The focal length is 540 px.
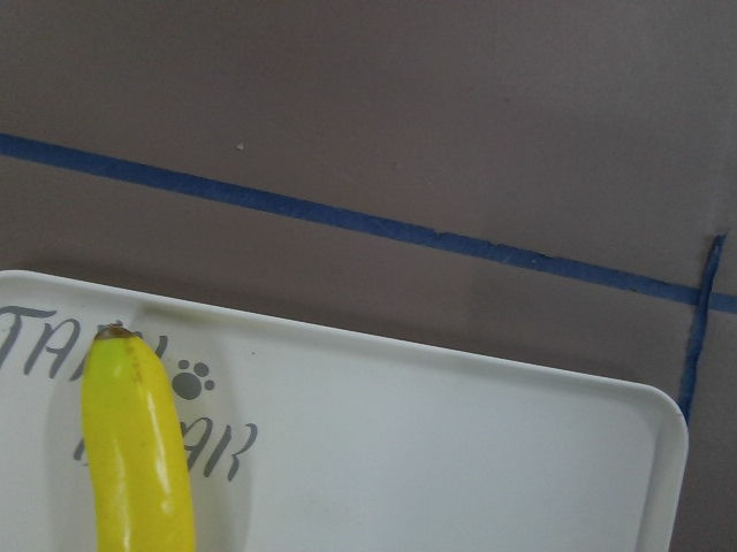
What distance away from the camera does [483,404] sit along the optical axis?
0.286 m

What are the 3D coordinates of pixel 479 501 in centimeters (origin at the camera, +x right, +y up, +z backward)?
(5.9, -11.9, -28.6)

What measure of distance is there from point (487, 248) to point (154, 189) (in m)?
0.172

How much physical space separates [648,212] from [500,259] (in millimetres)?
94

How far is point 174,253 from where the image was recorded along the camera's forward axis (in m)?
0.261

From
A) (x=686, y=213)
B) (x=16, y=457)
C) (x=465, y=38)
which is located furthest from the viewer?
(x=686, y=213)

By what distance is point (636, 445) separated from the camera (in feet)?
0.986

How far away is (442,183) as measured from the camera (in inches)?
11.19

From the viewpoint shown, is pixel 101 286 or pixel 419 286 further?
pixel 419 286

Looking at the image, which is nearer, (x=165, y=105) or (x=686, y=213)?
(x=165, y=105)

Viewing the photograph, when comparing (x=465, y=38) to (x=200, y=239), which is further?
(x=465, y=38)

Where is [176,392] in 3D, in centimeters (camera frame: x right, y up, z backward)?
(-9.3, -5.5, -25.9)

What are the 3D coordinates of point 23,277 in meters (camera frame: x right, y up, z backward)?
(-0.156, 0.001, -0.242)

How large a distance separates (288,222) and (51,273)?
0.113 meters

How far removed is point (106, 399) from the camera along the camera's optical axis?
224mm

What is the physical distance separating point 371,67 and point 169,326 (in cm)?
16.5

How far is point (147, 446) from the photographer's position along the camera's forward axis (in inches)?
8.91

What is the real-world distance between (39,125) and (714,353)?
1.249 feet

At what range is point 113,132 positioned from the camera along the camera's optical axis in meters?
0.256

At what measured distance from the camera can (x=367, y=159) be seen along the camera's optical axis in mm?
277

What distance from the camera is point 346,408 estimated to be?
0.897ft

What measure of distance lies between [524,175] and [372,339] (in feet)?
0.401

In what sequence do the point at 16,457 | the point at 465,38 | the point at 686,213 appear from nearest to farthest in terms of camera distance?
the point at 16,457 → the point at 465,38 → the point at 686,213
